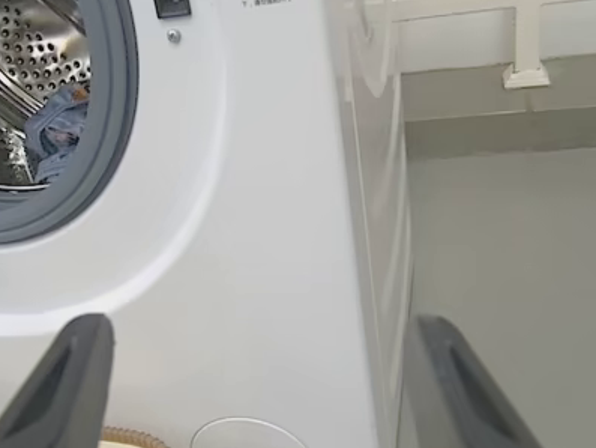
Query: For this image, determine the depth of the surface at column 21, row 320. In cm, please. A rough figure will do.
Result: 56 cm
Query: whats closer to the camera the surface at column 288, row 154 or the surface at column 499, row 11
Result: the surface at column 288, row 154
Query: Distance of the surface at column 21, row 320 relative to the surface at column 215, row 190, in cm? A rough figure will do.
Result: 22 cm
